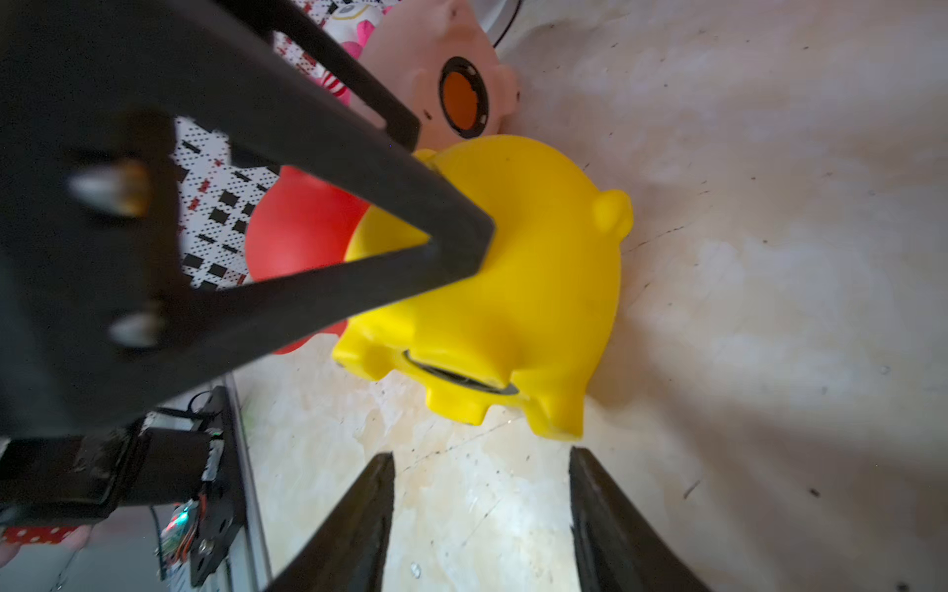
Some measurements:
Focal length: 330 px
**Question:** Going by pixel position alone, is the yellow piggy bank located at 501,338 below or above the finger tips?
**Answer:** In the picture, the yellow piggy bank located at 501,338 is above the finger tips.

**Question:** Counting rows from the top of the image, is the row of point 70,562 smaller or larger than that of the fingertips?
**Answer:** The row number is larger for point 70,562.

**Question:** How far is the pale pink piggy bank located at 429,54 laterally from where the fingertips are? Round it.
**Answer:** Left 3 centimeters.

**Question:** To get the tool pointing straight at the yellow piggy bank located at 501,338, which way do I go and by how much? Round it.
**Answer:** Right 1 centimeter, up 3 centimeters.

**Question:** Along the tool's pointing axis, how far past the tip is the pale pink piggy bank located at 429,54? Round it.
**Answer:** 16 centimeters.

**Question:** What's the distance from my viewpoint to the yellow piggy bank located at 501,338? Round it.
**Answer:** 10 centimeters.

